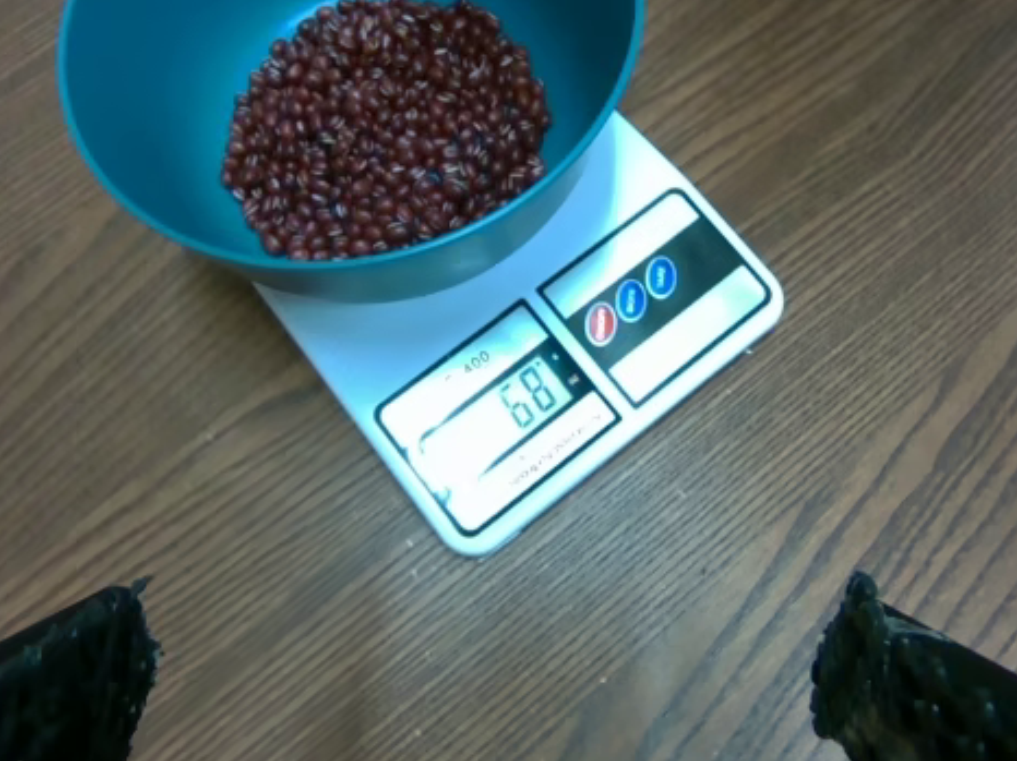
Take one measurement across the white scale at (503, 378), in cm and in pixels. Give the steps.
Physical span ≈ 15.0 cm
Edges: (363, 430), (692, 189)
Span in the image = √((692 - 363)² + (430 - 189)²) = 408 px
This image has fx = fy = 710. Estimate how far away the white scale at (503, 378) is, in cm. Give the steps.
Distance from the camera = focal length × physical span / span in the image = 710 × 15.0 / 408 = 26.1 cm
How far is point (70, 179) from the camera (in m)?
0.310
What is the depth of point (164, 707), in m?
0.240
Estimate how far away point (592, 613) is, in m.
0.242
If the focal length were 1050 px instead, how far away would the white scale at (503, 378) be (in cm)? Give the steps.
Distance from the camera = focal length × physical span / span in the image = 1050 × 15.0 / 408 = 38.6 cm
